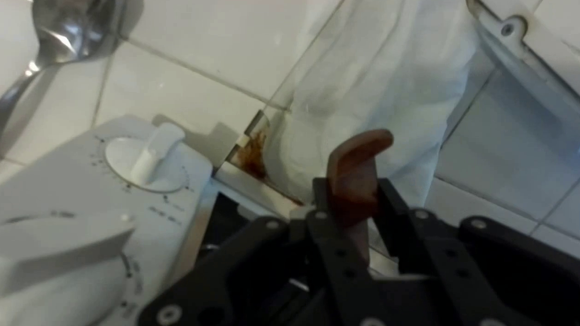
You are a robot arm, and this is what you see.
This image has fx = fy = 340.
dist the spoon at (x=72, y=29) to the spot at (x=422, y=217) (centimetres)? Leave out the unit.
20.3

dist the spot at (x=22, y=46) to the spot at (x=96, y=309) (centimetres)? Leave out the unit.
18.8

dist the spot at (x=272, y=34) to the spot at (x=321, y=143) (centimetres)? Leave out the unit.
7.5

